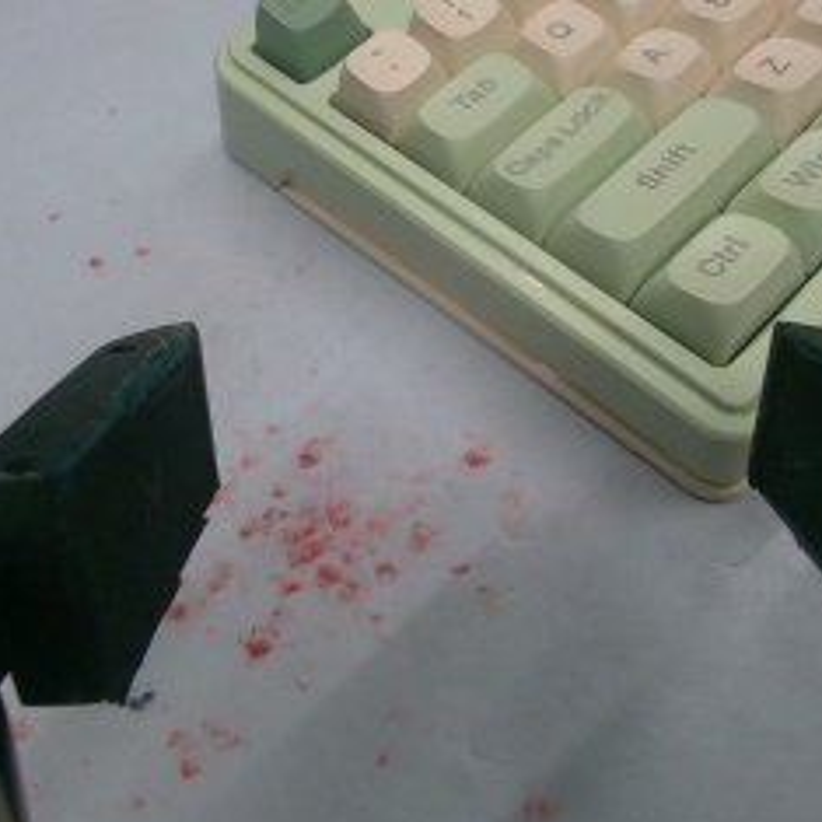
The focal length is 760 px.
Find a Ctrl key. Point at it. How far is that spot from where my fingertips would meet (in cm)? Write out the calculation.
Where the fingertips would meet: at (478, 387), depth ≈ 10.8 cm
Ctrl key: at (729, 278), depth ≈ 11.5 cm
Forward = object depth − fingertip depth = 11.5 − 10.8 = 0.7 cm
Right of the fingertips ≈ 3.8 cm
Down from the fingertips ≈ -1.7 cm
Distance = √(forward² + right² + down²) = √(0.7² + 3.8² + (-1.7)²) = 4.2 cm
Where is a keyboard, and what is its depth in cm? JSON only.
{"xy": [648, 176], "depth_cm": 12.6}
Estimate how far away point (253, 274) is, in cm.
17.3
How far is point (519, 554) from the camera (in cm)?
13.0
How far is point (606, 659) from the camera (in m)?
0.119
